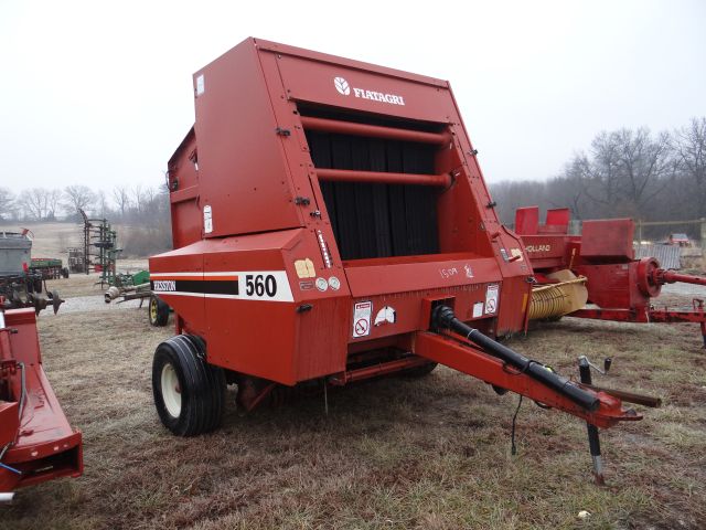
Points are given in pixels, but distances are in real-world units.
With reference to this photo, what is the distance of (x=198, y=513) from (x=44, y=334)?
25.5 ft

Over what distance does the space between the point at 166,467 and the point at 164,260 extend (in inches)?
64.6

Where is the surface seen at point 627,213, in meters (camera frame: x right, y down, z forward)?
(22.88, -4.28, 42.53)

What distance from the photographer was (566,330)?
7426mm

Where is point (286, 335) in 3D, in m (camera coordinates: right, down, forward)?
(-0.37, 0.39, 2.84)

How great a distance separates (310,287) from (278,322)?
280 millimetres

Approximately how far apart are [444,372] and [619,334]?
3.28m

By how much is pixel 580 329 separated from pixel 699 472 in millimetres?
4777

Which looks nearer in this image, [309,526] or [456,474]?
[309,526]

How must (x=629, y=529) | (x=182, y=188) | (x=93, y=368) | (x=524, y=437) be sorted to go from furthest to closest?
(x=93, y=368), (x=182, y=188), (x=524, y=437), (x=629, y=529)

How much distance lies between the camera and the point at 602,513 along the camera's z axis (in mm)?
2459

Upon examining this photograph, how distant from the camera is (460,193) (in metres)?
4.10

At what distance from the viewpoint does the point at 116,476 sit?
311 centimetres

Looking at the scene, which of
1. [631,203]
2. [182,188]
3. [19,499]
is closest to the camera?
[19,499]

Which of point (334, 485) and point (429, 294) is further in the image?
point (429, 294)

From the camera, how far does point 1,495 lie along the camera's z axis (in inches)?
73.2

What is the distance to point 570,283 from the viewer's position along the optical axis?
700 cm

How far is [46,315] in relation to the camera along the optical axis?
11.7m

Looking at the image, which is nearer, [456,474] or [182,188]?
[456,474]

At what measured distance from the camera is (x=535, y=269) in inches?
295

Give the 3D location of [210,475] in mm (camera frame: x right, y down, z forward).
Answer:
(-864, 1271, 3082)

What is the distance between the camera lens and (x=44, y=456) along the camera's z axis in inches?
91.2

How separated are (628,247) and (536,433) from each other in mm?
4298
